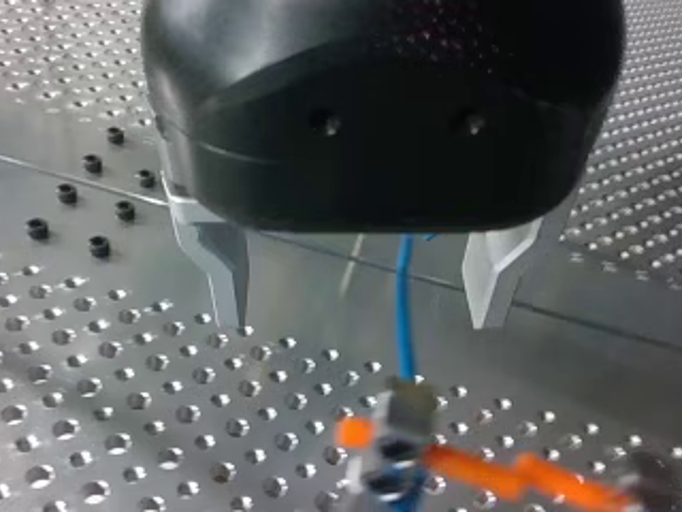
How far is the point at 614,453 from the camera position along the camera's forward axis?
0.29 meters

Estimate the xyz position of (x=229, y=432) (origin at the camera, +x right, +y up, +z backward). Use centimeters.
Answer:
(-4.4, -6.9, -25.1)

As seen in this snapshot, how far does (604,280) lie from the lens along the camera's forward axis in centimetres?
38.1

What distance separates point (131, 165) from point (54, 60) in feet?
0.40

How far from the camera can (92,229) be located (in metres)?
0.32

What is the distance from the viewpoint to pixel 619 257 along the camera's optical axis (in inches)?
15.76

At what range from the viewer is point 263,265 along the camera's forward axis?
32.6 cm

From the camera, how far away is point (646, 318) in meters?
0.36

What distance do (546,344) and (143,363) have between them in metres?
0.20

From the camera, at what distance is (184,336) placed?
0.28m

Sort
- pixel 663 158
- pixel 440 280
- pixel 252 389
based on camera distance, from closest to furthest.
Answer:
pixel 252 389
pixel 440 280
pixel 663 158

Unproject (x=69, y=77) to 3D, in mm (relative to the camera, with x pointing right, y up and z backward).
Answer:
(-174, 114, -412)

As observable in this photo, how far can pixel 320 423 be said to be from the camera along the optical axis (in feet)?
0.87

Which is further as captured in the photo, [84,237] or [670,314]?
[670,314]

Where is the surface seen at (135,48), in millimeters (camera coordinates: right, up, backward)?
(-146, 148, -460)

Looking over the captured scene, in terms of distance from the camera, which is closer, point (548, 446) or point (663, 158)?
point (548, 446)

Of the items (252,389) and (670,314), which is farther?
(670,314)

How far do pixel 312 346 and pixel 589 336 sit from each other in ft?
0.49

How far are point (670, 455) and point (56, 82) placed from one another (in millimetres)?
398

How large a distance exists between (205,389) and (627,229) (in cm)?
29.9

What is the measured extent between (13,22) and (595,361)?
1.415ft

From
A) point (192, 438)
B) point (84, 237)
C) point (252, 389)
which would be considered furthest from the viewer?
point (84, 237)

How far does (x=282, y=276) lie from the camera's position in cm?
32.3
